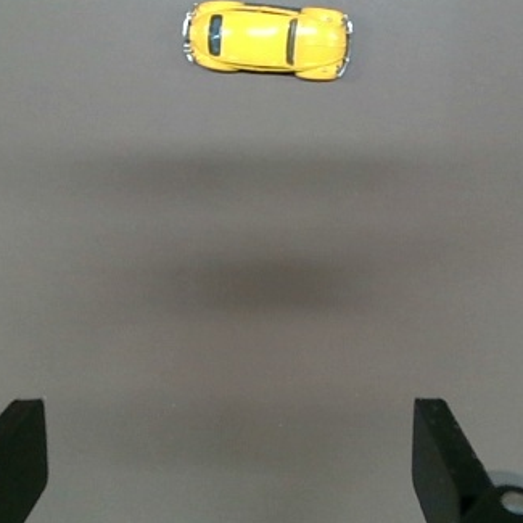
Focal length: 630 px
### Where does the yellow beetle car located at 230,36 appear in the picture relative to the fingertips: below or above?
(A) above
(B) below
(A) above

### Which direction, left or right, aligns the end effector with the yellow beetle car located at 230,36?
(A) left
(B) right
(A) left

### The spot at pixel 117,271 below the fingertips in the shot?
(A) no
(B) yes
(A) no

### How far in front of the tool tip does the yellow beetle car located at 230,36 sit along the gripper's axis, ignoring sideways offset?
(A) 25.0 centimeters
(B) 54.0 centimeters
(A) 25.0 centimeters

